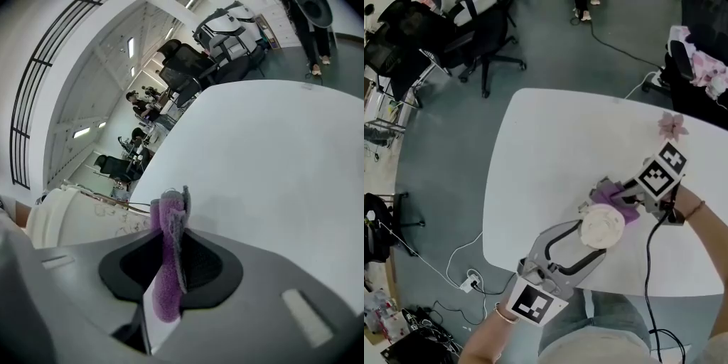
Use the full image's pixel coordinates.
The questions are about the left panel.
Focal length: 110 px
The folded cloth seen at (170, 249) is how far from the camera? Roughly is fine. Say it as you would aloud.

nine centimetres

For the log: distance between the surface at (226, 151) and the folded cloth seen at (170, 249)? Roughly is fine. Say it as you would aloud.

seventeen centimetres

Distance of the surface at (133, 236) relative to the surface at (79, 164)? Roughly is fine. Say it as you would aloud.

five hundred thirty-six centimetres

From where the camera stands, is the surface at (87, 165) or the surface at (196, 132) closer?

the surface at (196, 132)

Estimate how far from the lens the surface at (226, 151) is. Roughly is fine. Say it as you would aloud.

eighteen centimetres

Can you tell how far the surface at (217, 191) is from the camera? Roughly is fine. Say it as you would aloud.

seventeen centimetres

Tell me how far into the scene the surface at (113, 146) sits, measured from the camera. Roughly is fine. Say it as you would aloud.

four hundred fifty-six centimetres

Please estimate how far the surface at (87, 165) lies from the surface at (196, 132). Roughly is fine. Say it as you would aloud.

five hundred thirty-three centimetres

